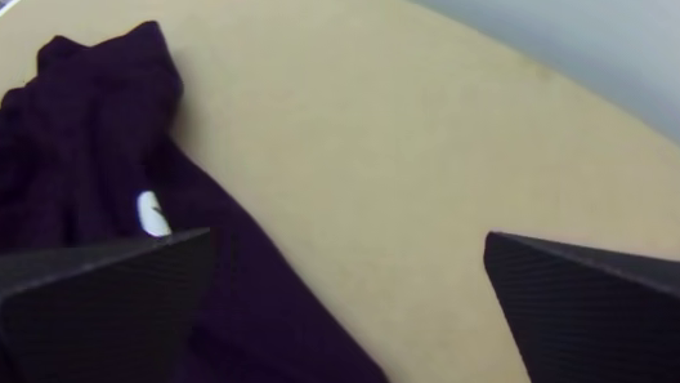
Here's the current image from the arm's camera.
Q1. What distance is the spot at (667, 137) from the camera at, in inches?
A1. 17.4 inches.

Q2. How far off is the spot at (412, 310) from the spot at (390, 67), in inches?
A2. Roughly 9.0 inches in a straight line.

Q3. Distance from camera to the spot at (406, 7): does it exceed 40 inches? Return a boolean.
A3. false

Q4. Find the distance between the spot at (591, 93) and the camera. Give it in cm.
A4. Looks like 41.9 centimetres.

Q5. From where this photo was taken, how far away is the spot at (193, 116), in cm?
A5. Somewhere near 36.4 centimetres.

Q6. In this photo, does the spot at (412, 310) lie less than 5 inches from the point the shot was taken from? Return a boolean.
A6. false

